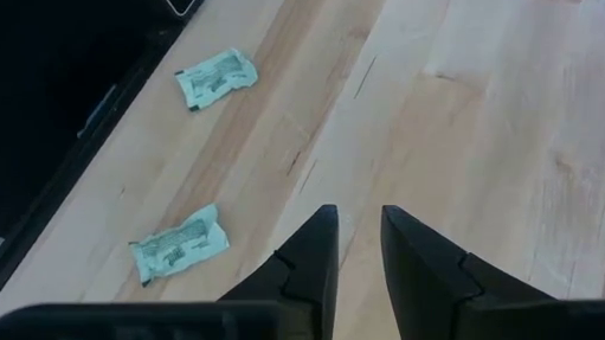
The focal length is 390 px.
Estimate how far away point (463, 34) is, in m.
0.27
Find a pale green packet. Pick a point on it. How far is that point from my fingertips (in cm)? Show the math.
Where the fingertips would meet: at (367, 226), depth: about 10.9 cm
Pale green packet: at (179, 247), depth: about 22.4 cm
Ahead = object depth - fingertip depth = 22.4 - 10.9 = 11.5 cm
Right of the fingertips: about -9.8 cm
Down from the fingertips: about 3.2 cm
Distance = sqrt(ahead^2 + right^2 + down^2) = sqrt(11.5^2 + (-9.8)^2 + 3.2^2) = 15.4 cm
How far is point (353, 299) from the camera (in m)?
0.21
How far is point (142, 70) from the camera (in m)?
0.29
